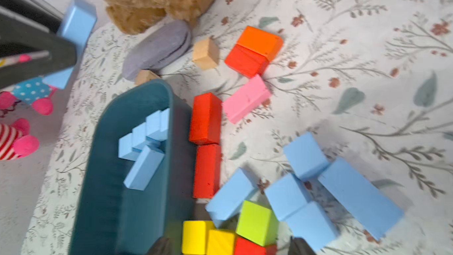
<question>To the gripper's fingertips, which is closer: the blue cube located at (286,193) or the teal tray located at (124,217)?</question>
<answer>the blue cube</answer>
<question>Please identify whether the blue block located at (370,206) or the green cube located at (258,224) is farther from the gripper's fingertips.</question>
<answer>the blue block</answer>
